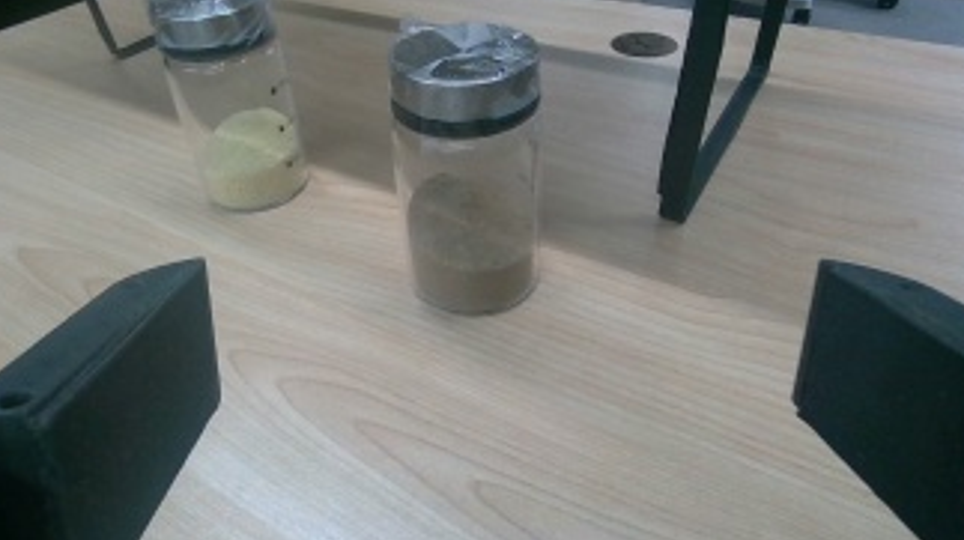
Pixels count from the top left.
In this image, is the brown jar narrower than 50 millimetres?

no

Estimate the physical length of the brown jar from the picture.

137 millimetres

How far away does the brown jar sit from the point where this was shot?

281 millimetres

